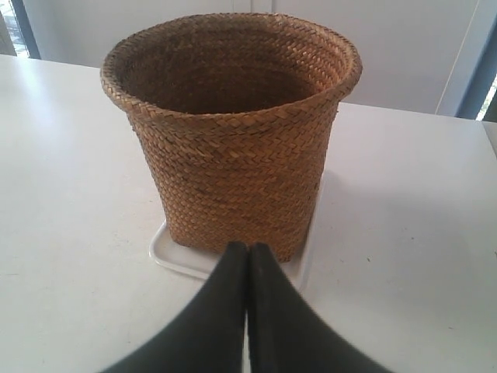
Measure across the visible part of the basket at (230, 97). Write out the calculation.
True span ≈ 23.1 cm
Edge pixels: (102, 86), (324, 159)
Span in pixels = √((324 - 102)² + (159 - 86)²) = 234 px
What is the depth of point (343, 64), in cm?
39.5
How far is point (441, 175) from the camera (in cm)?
60.9
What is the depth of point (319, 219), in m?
0.534
